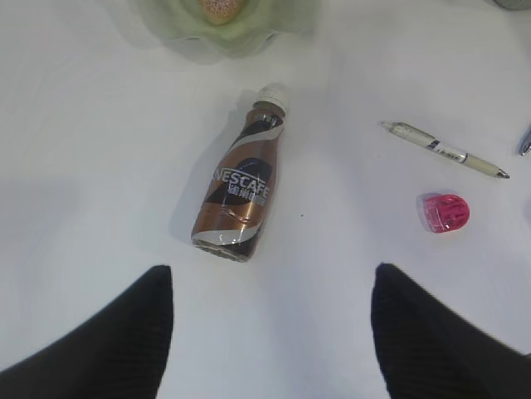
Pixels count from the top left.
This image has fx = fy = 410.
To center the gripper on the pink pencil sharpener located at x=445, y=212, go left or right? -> right
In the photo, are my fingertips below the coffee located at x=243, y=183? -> yes
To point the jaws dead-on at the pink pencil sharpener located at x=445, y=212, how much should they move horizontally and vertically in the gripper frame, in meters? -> 0.179 to the right, then 0.103 down
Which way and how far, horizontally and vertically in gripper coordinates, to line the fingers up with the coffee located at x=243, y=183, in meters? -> 0.023 to the left, then 0.051 down
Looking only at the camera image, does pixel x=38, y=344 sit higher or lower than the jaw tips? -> lower
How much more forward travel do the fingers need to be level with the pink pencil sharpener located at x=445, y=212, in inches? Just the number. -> 11.1
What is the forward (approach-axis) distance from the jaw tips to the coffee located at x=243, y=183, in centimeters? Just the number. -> 22.6
